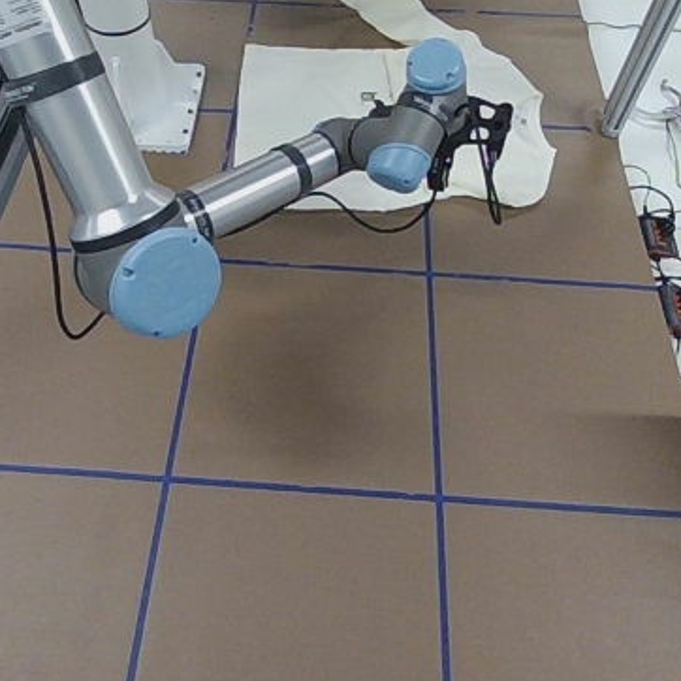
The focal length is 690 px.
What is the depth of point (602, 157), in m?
1.41
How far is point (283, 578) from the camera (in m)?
0.95
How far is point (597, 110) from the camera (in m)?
1.48
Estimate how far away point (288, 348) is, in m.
1.15
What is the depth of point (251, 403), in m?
1.09
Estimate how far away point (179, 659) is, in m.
0.89
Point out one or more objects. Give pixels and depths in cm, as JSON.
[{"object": "small black relay board", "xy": [659, 232], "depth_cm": 138.1}, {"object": "metal stick with hook", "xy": [680, 111], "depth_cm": 163.7}]
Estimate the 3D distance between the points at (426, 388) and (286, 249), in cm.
36.1
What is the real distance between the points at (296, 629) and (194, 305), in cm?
48.3
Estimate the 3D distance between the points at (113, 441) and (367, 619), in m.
0.45
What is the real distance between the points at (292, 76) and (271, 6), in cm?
27.1
